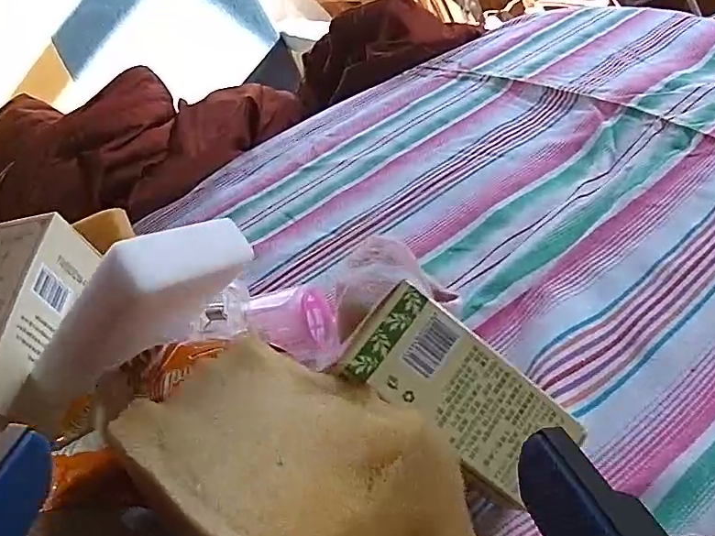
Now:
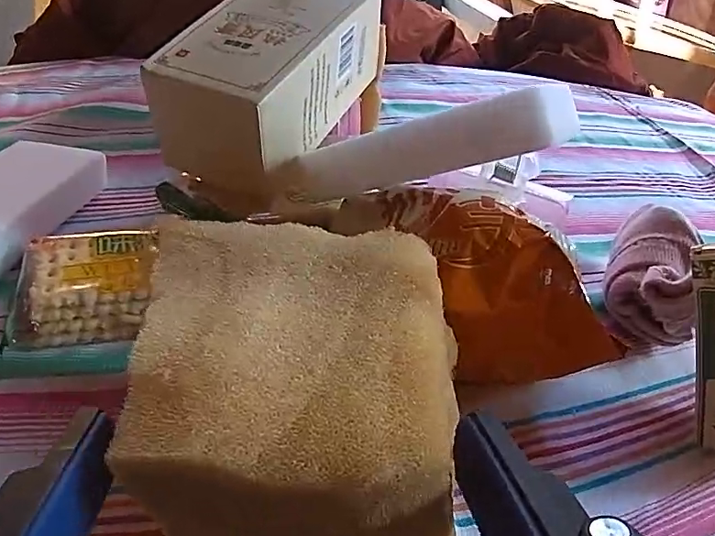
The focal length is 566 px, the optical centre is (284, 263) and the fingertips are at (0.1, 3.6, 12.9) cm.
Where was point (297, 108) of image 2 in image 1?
[22, 368]
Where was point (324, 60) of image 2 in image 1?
[24, 320]
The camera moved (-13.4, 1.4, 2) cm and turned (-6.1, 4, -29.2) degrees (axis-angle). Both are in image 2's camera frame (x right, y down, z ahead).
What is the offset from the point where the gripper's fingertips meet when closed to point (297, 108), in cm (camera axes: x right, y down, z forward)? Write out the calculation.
Match in image 1: (22, 368)
Lens distortion: too large to triangulate
Depth by eye ≈ 19.3 cm
Right of the camera = (x − centre x) × depth / focal length = (297 − 284) × 19.3 / 566 = 0.4 cm
Down from the camera = (y − centre y) × depth / focal length = (108 − 263) × 19.3 / 566 = -5.3 cm
From the fingertips = (right, down, depth) − fingertips = (0.4, -5.3, 19.3) − (0.1, 3.6, 12.9) = (0.3, -8.9, 6.4) cm
Between the fingers? no
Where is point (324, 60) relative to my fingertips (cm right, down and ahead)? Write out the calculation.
Match in image 1: (24, 320)
Lens distortion: too large to triangulate
Depth by eye ≈ 19.7 cm
Right of the camera ≈ 1.4 cm
Down from the camera ≈ -7.4 cm
From the fingertips = (right, down, depth) − fingertips = (1.4, -7.4, 19.7) − (0.1, 3.6, 12.9) = (1.3, -11.0, 6.8) cm
Between the fingers? no
